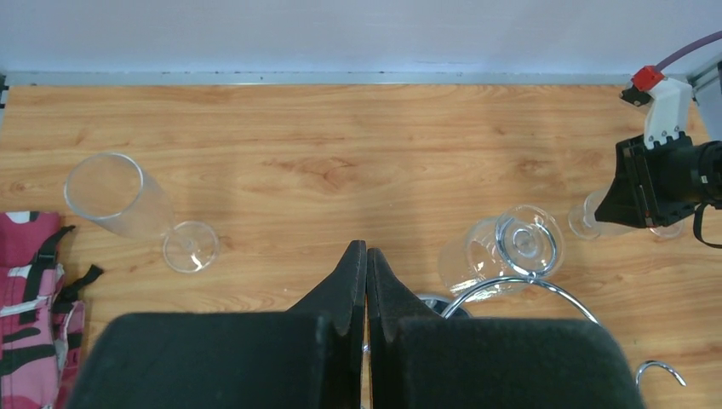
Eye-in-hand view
Q1. What's the distance to the spot at pixel [608, 79] from the camera position? Roughly is fine.
A1. The depth is 0.66 m.

Q2. Of the spot at pixel [421, 277] and the spot at pixel [323, 67], which lies nearer to the camera?
A2. Pretty sure it's the spot at pixel [421, 277].

Q3. Give me the depth of the spot at pixel [38, 314]. Roughly is fine.
A3. That's 0.38 m.

Q4. 0.3 m: is the spot at pixel [87, 62] farther than that from the camera?
A4. Yes.

Q5. quick q: the spot at pixel [37, 118] under 0.3 m from the cam?
A5. No.

